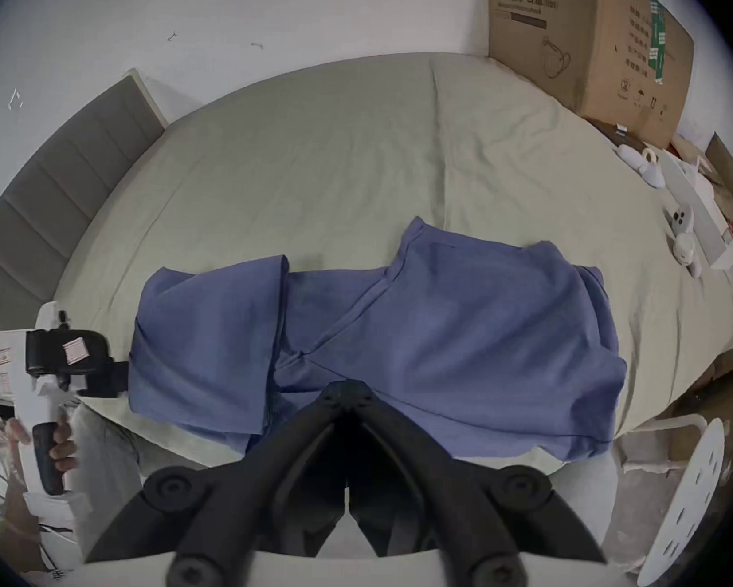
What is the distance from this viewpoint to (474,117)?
34.7 centimetres

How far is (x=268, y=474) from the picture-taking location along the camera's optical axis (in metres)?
0.050

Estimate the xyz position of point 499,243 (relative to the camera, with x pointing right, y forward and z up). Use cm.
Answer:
(12.8, 21.8, 4.6)

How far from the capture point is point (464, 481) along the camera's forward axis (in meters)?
0.050

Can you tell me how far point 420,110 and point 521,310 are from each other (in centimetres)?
39.4

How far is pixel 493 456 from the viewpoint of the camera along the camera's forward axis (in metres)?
0.142

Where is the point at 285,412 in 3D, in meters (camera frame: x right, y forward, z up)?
(-0.057, 0.163, -0.087)

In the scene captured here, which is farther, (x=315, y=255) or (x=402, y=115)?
(x=402, y=115)

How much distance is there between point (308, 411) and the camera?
82 mm

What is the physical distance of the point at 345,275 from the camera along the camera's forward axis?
0.710 feet

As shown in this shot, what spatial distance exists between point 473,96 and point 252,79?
2.927 feet

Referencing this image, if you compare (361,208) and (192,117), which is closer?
(361,208)

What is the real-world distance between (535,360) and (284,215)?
291 millimetres

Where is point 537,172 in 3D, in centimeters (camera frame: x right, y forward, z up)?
(23.8, 26.9, 15.8)

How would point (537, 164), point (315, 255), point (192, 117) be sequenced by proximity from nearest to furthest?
point (315, 255)
point (537, 164)
point (192, 117)

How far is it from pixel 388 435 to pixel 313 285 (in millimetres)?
162

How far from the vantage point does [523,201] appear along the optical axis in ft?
0.811

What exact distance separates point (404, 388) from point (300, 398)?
0.239 feet

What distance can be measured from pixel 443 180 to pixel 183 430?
1.282ft

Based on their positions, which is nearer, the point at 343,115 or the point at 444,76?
the point at 343,115

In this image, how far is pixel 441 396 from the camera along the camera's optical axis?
0.157 metres

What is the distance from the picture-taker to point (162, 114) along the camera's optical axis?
2.338 feet

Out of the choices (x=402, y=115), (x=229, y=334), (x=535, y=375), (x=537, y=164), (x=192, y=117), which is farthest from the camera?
(x=192, y=117)
